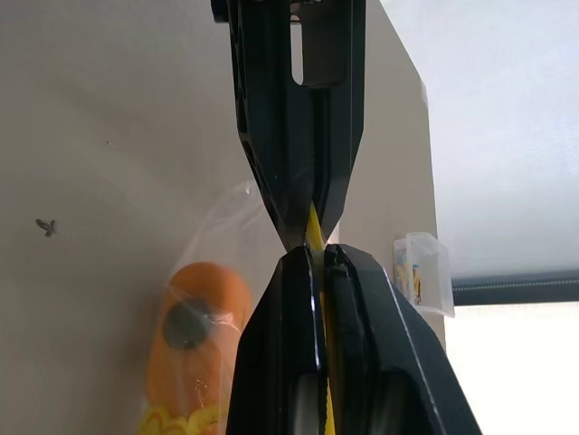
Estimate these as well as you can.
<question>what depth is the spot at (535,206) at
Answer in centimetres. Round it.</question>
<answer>83 centimetres</answer>
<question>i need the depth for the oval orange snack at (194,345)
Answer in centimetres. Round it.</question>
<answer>15 centimetres</answer>
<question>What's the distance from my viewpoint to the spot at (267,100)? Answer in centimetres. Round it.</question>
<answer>8 centimetres</answer>
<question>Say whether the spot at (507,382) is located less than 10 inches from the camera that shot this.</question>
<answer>No</answer>
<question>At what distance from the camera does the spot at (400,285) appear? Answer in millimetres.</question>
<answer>468 millimetres</answer>
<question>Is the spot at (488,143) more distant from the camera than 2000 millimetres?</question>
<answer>No</answer>
